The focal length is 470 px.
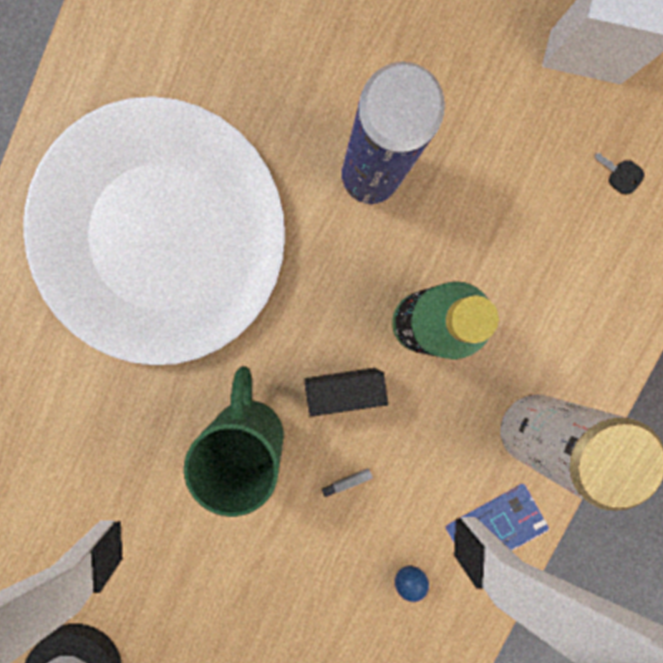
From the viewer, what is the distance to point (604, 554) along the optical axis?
141.7 centimetres

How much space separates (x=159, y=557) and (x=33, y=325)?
250 millimetres

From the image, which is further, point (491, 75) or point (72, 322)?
point (491, 75)

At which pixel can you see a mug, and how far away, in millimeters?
(236, 454), 427 millimeters

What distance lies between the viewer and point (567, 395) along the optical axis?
1.483 feet

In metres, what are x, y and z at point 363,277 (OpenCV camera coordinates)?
(0.028, -0.048, 0.438)

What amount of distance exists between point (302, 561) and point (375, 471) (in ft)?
0.371

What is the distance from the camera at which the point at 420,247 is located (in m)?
0.442

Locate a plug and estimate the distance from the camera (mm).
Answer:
(347, 483), 428 mm

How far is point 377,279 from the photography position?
43.9 centimetres

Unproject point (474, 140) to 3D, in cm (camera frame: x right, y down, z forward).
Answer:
(12.5, -16.8, 44.5)

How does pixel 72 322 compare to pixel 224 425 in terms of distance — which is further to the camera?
pixel 72 322

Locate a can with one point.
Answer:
[391,130]

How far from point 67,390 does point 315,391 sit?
23.7 cm

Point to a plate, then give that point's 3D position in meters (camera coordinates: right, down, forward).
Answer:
(153, 231), at (-0.161, -0.089, 0.421)

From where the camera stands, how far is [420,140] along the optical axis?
12.07 inches

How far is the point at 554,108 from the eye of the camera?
0.449 m

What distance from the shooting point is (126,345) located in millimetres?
406

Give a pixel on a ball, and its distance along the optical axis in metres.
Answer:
(411, 584), 0.412 metres

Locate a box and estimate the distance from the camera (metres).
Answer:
[345,391], 0.387 metres

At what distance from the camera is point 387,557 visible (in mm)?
441

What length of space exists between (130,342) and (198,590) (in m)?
0.250
